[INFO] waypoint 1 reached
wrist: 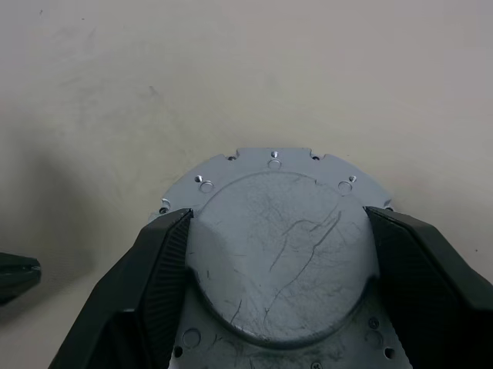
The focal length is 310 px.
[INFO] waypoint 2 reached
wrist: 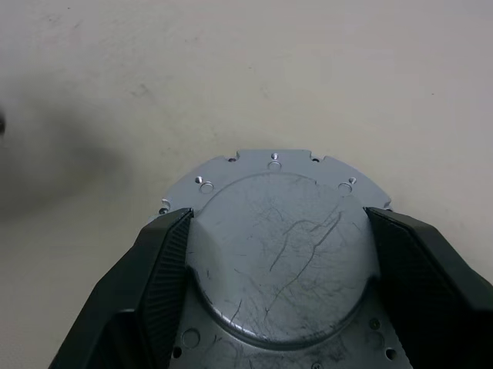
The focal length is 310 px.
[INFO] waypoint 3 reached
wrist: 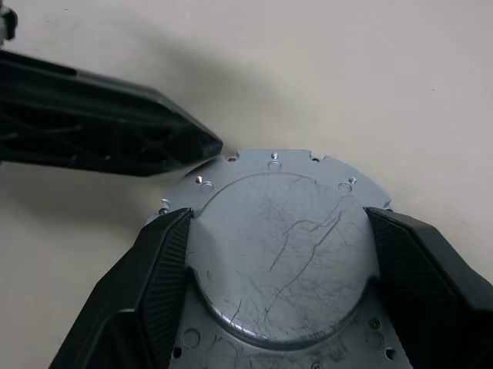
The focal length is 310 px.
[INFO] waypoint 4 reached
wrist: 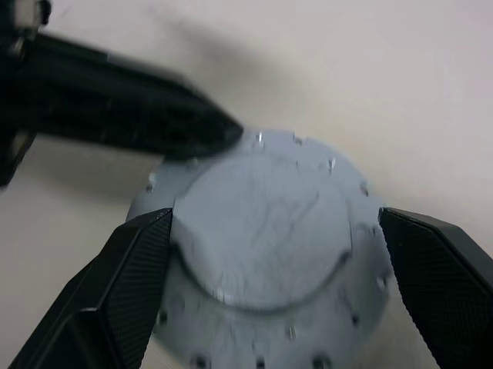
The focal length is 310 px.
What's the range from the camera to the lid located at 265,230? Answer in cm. I'd estimate 9.9 cm.
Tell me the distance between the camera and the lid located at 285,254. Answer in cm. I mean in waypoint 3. Somewhere near 8.7 cm.
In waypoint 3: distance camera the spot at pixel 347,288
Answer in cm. It's roughly 8.1 cm from the lens.
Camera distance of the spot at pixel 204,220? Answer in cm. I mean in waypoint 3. Somewhere near 9.5 cm.
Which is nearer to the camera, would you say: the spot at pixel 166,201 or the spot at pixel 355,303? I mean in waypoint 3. It's the spot at pixel 355,303.
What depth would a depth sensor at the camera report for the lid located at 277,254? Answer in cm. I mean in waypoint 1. It's 8.6 cm away.
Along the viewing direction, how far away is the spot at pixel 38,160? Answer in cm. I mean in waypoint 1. Around 14.9 cm.
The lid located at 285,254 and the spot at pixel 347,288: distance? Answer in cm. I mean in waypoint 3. Straight line: 1.9 cm.
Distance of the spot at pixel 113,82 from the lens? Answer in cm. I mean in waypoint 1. It's roughly 17.1 cm from the lens.
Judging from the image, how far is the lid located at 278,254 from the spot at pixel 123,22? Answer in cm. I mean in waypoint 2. roughly 17.9 cm
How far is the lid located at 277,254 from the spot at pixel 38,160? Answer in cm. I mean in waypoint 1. Straight line: 13.2 cm.
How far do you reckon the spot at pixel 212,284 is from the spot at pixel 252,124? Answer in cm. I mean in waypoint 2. Best guess: 9.5 cm.
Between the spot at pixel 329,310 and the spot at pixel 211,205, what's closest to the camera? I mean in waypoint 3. The spot at pixel 329,310 is in front.
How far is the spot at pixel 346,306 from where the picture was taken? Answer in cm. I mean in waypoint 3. Its depth is about 7.8 cm.
